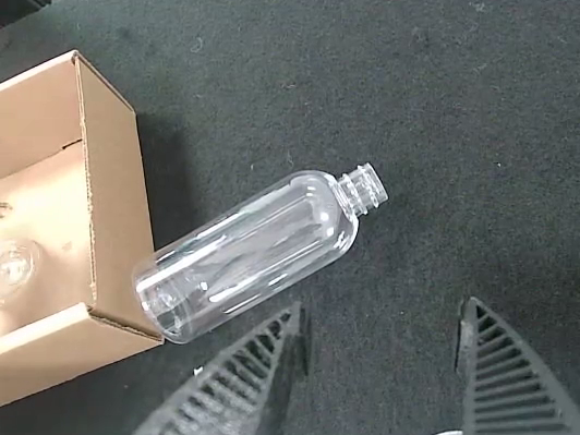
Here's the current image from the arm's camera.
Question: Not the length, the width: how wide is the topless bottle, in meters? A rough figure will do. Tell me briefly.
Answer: Close to 0.04 meters.

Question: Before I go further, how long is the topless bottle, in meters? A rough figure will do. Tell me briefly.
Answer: 0.11 meters end to end.

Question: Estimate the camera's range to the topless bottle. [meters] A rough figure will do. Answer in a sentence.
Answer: It's 0.20 meters away.

